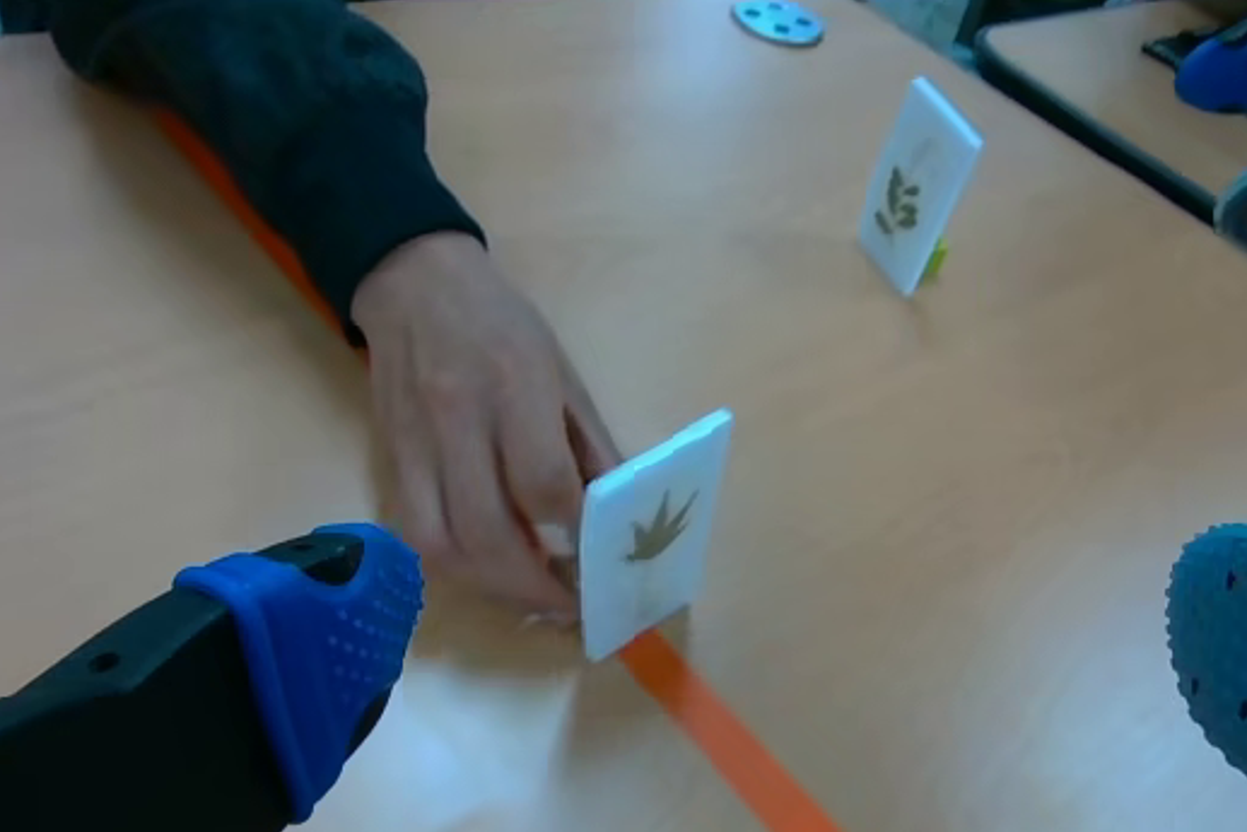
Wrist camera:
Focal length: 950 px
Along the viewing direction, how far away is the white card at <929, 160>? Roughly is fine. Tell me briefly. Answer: The range from the camera to the white card at <929, 160> is 50 centimeters.
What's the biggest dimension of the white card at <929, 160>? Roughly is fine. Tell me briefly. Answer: The maximum extent of the white card at <929, 160> is roughly 9 centimeters.
